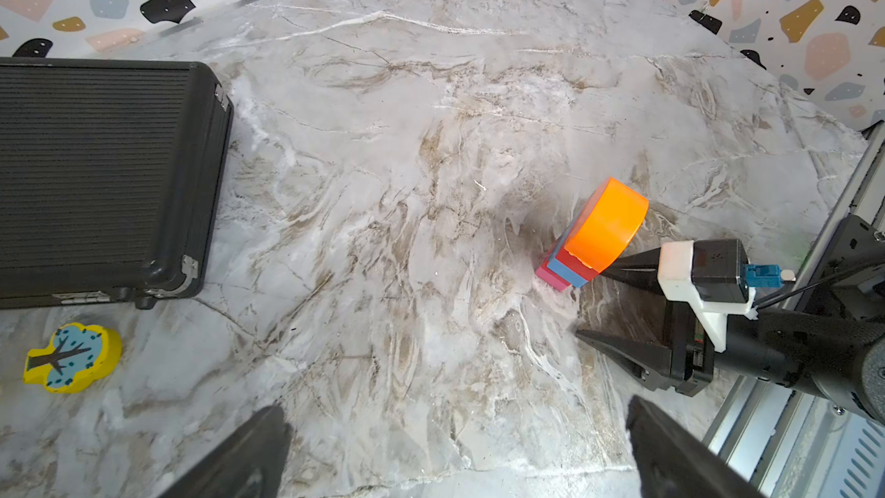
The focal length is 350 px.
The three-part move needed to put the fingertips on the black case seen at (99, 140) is twelve inches to the left, one inch up and nine inches forward.
